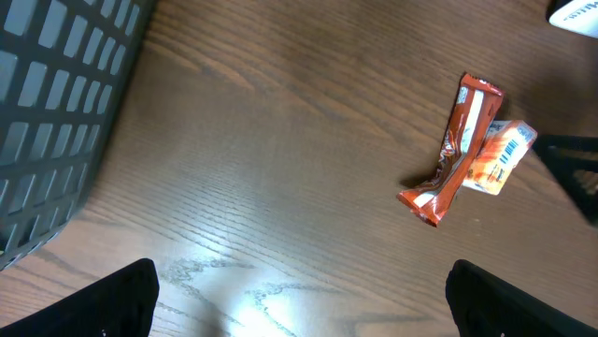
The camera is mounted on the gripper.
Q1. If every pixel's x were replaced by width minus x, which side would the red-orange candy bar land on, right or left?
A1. left

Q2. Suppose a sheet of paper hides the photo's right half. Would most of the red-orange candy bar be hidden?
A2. yes

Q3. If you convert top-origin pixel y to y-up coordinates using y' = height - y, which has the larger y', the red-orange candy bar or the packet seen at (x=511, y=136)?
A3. the packet

